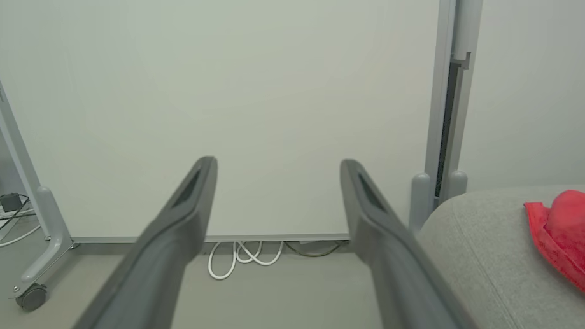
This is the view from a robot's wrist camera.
For this image, determine the depth of pixel column 563, row 89. Answer: 609 mm
What is the distance between the camera and pixel column 466, row 40? Answer: 582 mm
Estimate depth: pixel column 258, row 244. Answer: 892 mm
Pixel column 368, row 304 to pixel column 258, row 244, how far? Answer: 339 mm
